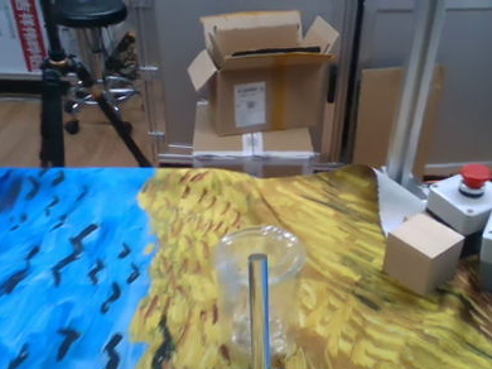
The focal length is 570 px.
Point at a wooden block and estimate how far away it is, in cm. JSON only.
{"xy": [424, 245], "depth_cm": 61.1}
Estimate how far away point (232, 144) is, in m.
1.829
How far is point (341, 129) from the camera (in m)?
2.152
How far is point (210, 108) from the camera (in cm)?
187.3
